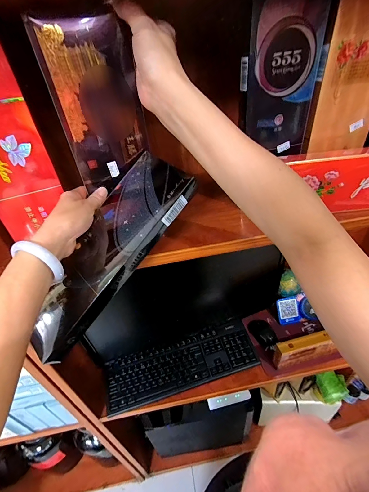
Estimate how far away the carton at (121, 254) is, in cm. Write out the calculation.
Edge pixels: (174, 167), (33, 348)
Physical size ≈ 30.4 cm
Size in the image = √((174 - 33)² + (348 - 167)²) = 229 px
Focal length ≈ 240 px
Distance = focal length · physical size / size in the image = 240 · 30.4 / 229 = 31.9 cm
